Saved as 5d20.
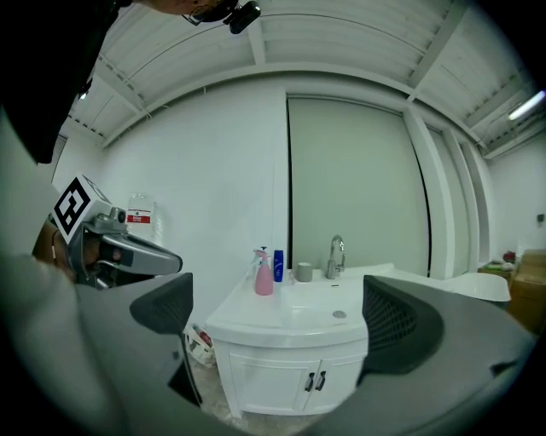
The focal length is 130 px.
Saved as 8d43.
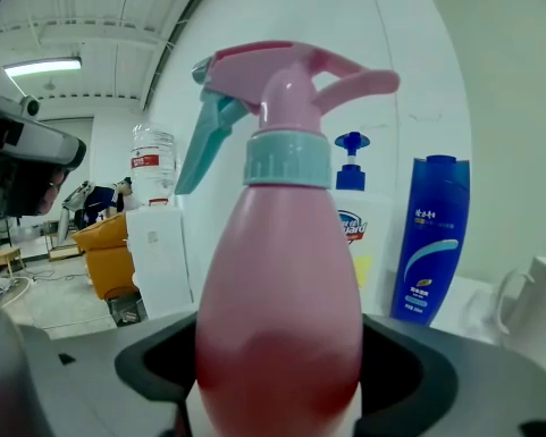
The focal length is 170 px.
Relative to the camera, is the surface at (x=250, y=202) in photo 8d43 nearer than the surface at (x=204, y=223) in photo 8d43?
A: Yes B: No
A
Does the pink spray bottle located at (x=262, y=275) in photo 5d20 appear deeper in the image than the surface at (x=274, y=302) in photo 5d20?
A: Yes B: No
A
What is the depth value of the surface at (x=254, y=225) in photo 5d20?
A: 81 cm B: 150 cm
A
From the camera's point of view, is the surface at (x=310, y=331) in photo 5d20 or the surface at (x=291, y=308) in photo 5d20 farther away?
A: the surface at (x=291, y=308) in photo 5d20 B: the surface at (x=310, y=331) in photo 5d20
A
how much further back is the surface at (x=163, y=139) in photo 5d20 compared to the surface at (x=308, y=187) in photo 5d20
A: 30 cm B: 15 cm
B
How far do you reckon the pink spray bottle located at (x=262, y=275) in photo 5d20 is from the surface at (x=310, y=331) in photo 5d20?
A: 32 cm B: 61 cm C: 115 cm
A
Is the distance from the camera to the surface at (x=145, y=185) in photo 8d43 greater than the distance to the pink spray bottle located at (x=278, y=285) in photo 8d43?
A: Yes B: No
A
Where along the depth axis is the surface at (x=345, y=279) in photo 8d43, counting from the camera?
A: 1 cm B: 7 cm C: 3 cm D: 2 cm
B
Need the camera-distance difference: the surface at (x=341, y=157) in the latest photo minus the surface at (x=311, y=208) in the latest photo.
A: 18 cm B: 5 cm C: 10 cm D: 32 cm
A
